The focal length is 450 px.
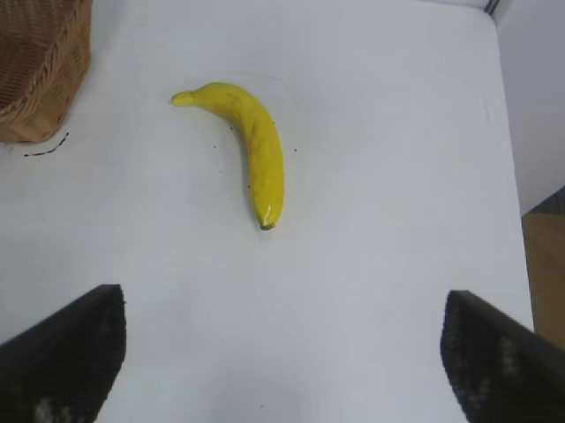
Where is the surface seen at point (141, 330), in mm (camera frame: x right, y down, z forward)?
(-127, 113, 403)

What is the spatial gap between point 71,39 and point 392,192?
1.152 feet

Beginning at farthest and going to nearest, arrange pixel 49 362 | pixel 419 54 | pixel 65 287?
pixel 419 54 > pixel 65 287 > pixel 49 362

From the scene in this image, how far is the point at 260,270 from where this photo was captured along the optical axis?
16.96 inches

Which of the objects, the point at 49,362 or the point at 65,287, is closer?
the point at 49,362

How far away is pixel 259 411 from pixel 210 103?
12.06 inches

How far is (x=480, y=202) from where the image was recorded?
475 mm

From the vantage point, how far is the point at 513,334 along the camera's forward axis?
0.311 ft

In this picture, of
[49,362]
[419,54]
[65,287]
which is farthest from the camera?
[419,54]

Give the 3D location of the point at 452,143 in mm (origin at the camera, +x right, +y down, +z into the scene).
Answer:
(185, -65, 503)

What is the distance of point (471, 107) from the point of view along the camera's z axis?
0.525 meters

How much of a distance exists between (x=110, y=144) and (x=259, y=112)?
0.524 feet

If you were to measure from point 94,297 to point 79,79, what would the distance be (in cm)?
43.8

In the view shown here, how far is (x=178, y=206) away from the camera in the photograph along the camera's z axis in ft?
1.483

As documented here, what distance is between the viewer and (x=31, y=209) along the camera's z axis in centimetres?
44.1

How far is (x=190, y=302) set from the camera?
1.361ft

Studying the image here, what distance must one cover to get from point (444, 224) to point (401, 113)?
13.8cm

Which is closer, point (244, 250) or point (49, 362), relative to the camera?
point (49, 362)

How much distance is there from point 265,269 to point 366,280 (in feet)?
0.320

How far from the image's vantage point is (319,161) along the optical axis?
48.3 cm

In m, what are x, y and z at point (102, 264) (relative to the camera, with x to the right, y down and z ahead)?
(-0.169, 0.059, 0.424)

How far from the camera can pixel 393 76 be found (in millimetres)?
537

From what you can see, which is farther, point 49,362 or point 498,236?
point 498,236
